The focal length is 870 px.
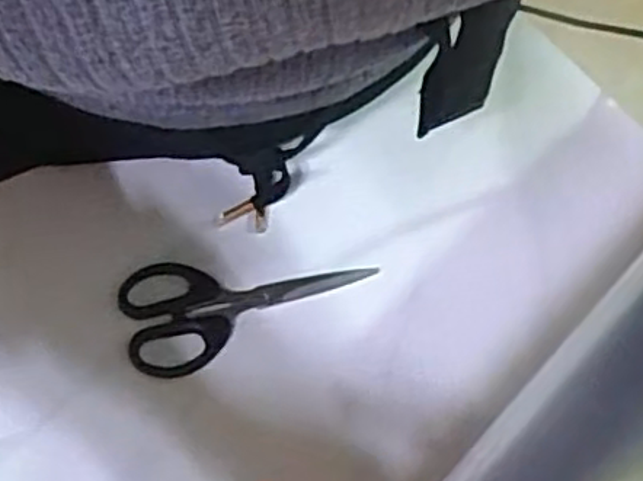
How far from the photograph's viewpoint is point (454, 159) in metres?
0.524

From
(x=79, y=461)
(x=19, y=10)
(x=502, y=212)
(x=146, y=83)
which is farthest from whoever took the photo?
(x=502, y=212)

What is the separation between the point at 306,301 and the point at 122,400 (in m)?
0.108

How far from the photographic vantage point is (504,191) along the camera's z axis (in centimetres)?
51.2

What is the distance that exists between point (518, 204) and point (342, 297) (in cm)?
12.1

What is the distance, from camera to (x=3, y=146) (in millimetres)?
506

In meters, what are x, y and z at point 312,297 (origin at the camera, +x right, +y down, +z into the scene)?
(-0.005, 0.030, 0.464)

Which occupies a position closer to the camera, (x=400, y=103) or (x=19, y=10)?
(x=19, y=10)

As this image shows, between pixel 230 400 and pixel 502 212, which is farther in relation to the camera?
pixel 502 212

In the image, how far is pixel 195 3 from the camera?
8.93 inches

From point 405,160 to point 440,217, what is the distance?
0.143 feet

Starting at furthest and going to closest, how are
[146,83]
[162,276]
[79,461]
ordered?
[162,276], [79,461], [146,83]

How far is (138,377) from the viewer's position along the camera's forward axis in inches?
17.10

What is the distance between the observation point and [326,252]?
0.480 m

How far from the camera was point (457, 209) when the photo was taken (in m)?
0.506

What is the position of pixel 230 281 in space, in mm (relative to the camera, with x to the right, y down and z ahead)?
(-49, 22, 462)

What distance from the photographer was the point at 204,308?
45.1 cm

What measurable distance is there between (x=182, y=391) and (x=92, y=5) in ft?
0.820

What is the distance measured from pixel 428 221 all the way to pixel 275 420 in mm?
150

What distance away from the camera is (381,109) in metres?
0.531

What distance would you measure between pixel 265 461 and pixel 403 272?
0.131 m

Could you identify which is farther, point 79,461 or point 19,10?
point 79,461

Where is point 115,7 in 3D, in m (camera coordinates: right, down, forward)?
(-0.054, -0.061, 0.223)
